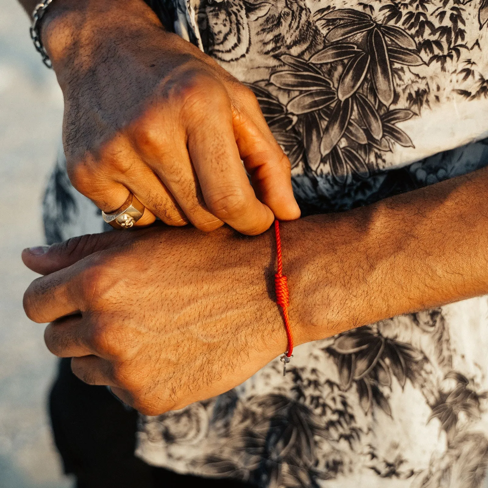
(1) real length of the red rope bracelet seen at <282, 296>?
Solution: 0.071 m.
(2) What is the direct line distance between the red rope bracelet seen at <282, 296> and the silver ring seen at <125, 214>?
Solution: 0.086 m.
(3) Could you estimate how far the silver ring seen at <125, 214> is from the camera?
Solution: 0.279 m.
